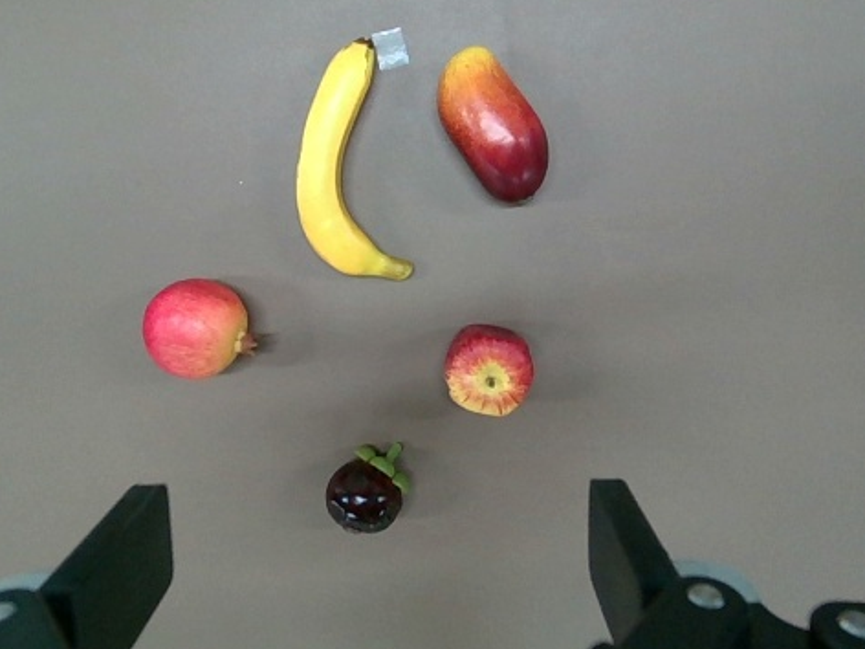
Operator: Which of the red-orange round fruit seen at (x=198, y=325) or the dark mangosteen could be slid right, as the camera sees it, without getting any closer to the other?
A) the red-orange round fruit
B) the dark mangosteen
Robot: B) the dark mangosteen
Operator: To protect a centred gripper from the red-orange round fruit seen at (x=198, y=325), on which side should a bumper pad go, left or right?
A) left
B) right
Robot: A) left
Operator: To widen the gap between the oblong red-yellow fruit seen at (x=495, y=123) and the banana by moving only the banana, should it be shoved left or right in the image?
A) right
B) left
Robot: B) left
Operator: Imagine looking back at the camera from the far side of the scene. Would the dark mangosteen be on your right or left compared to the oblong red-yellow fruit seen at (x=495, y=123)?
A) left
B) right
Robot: B) right
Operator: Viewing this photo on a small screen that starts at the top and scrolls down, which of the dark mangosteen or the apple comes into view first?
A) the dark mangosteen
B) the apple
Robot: B) the apple
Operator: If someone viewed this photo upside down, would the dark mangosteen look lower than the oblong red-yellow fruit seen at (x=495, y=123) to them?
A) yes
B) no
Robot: B) no
